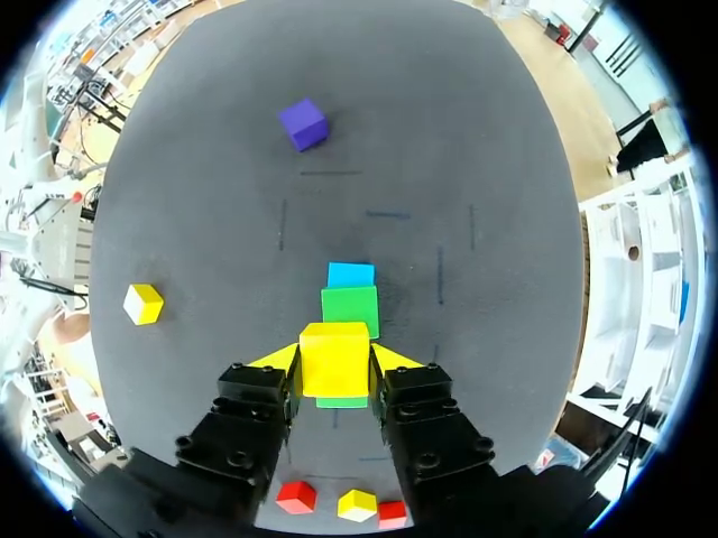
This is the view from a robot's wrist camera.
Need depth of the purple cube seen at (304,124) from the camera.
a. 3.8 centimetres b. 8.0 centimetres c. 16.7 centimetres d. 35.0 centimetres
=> c
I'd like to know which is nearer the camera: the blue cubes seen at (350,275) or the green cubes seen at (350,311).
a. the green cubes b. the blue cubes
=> a
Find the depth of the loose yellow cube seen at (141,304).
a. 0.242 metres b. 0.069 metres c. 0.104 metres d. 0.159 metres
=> d
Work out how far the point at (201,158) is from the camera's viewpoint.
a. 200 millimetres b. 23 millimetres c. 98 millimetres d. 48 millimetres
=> a
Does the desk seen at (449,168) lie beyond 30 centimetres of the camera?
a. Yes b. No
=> b
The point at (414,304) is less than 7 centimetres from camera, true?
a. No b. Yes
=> a
